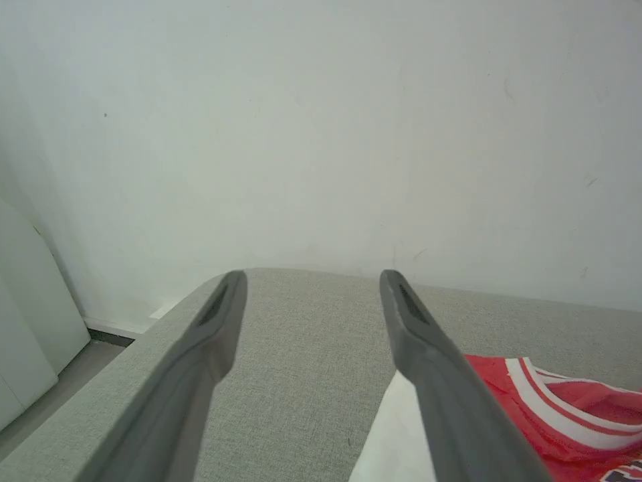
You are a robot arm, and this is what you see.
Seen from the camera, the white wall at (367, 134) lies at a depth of 45.4 centimetres.
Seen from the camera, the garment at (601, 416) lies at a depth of 18.7 centimetres.
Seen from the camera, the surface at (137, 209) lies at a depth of 64.4 centimetres.
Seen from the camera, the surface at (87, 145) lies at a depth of 60.7 centimetres.
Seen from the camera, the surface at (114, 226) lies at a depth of 68.4 centimetres.
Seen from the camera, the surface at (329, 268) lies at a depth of 57.3 centimetres.
